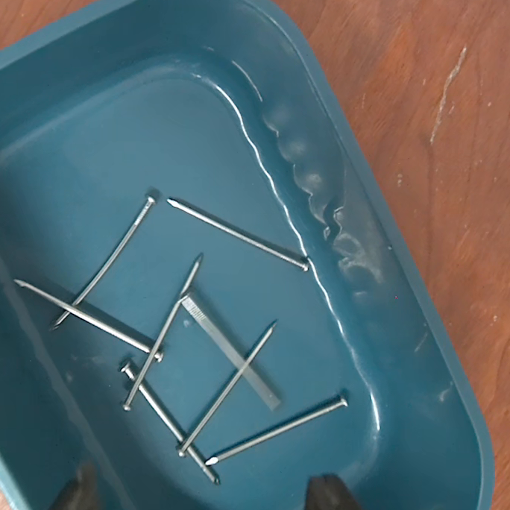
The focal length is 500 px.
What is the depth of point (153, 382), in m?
0.241
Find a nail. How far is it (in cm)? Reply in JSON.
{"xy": [328, 407], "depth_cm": 25.6}
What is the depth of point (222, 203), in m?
0.245
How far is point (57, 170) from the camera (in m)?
0.231
